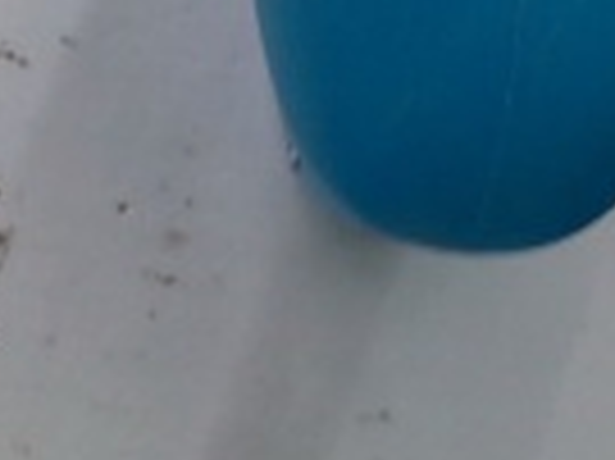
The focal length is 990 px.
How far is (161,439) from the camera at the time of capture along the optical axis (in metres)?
0.254

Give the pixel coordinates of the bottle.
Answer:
(507,15)

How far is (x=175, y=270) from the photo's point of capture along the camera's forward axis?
0.254 metres

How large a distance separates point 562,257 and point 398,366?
0.165ft

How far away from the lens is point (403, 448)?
0.254 meters

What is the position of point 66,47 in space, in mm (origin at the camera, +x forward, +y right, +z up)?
(254, -62, 47)

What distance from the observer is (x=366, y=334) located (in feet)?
0.834

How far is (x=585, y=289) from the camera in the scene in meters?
0.254

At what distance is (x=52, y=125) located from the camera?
10.00 inches

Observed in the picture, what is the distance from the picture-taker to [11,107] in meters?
0.254

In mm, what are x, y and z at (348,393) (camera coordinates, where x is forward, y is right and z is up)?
(254, 11, -40)

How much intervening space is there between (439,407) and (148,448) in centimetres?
7.3

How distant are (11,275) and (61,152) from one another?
0.033 m

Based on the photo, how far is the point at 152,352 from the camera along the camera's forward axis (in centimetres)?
25.4

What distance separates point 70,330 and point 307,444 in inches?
2.58
